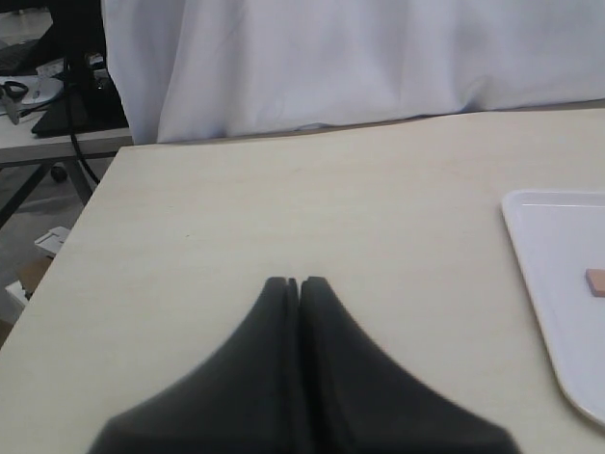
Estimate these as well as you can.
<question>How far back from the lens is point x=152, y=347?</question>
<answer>14.5 inches.</answer>
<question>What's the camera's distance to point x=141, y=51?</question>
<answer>24.5 inches.</answer>
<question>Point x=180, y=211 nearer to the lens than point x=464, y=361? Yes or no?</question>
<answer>No.</answer>
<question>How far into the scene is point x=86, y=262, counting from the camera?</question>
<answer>18.5 inches.</answer>
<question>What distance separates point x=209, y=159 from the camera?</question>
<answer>24.5 inches.</answer>
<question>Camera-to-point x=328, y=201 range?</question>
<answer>20.0 inches.</answer>
